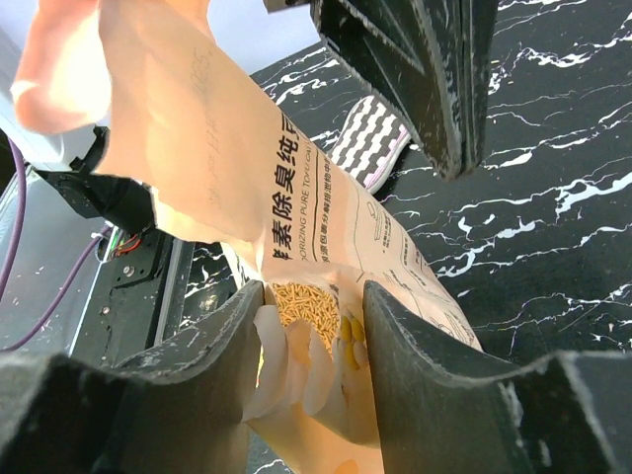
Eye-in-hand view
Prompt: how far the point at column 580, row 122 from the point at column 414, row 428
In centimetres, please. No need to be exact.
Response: ~36 centimetres

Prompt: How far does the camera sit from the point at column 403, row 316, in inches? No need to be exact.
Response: ~4 inches

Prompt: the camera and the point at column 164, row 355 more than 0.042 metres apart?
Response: Yes

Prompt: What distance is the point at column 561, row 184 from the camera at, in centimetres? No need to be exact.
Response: ~31 centimetres

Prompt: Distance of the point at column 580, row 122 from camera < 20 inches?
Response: Yes

